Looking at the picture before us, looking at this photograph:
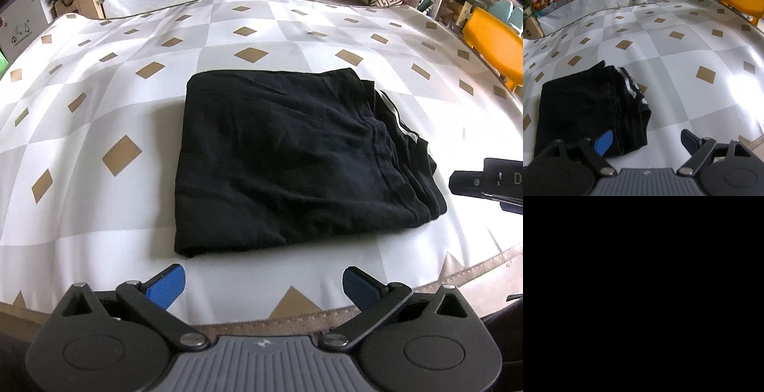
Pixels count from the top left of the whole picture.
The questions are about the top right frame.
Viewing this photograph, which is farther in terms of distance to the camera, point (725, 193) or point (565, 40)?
point (565, 40)

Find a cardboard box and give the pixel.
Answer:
[530, 28]

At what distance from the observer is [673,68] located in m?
0.31

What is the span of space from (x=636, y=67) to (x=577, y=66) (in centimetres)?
18.7

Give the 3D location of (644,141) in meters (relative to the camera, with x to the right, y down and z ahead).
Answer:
(0.002, 0.069, 0.202)

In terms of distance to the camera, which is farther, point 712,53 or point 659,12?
point 659,12

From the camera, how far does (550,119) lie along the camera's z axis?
0.818ft

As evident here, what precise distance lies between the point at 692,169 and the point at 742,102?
0.27m

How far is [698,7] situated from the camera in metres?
0.57

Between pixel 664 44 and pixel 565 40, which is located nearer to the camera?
pixel 664 44

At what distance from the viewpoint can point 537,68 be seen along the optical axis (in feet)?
1.50

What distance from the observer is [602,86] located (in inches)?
10.67

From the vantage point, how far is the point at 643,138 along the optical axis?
204 mm

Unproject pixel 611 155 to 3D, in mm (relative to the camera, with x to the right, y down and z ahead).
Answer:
(-51, 90, 193)

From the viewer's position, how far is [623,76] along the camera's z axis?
0.904 feet

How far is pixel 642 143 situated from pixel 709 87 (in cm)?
18.5

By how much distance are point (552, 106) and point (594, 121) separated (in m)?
0.13

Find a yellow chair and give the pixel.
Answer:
(743, 1)

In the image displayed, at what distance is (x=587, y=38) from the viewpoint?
0.52 meters
